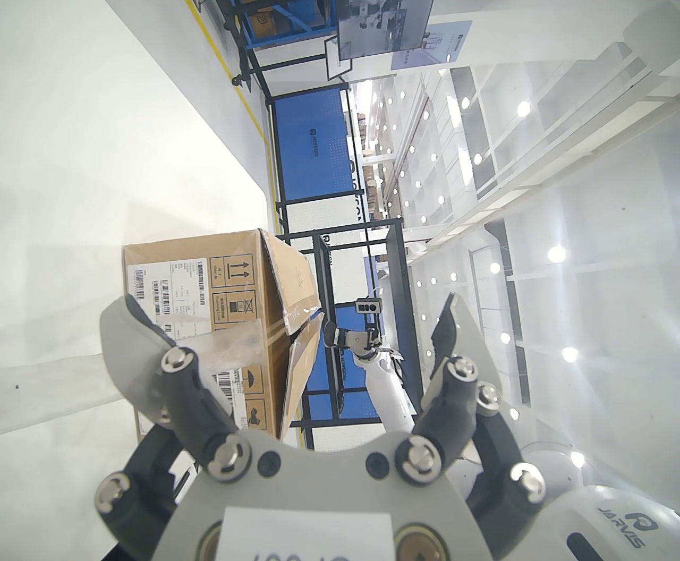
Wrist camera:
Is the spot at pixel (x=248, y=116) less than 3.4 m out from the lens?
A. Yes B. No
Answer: A
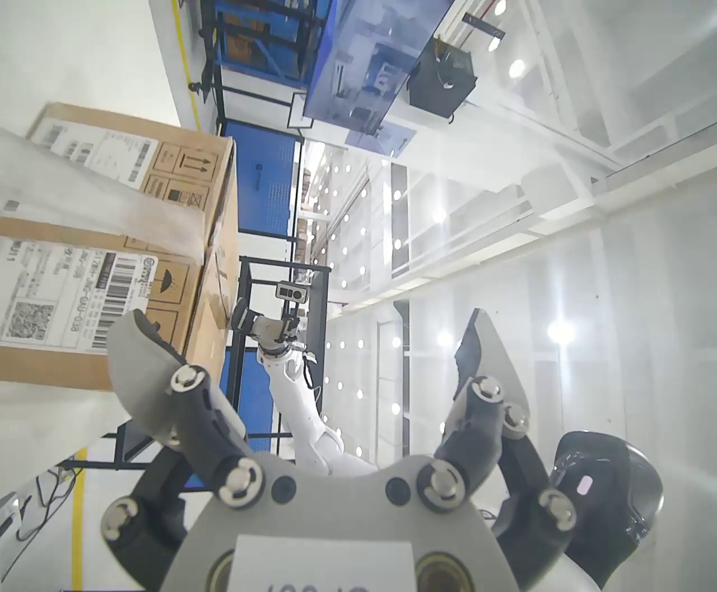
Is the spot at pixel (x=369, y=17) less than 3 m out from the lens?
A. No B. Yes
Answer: B
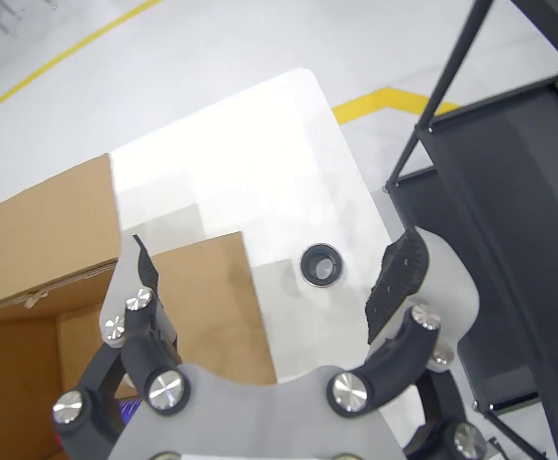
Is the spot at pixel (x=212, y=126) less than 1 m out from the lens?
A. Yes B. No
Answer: A
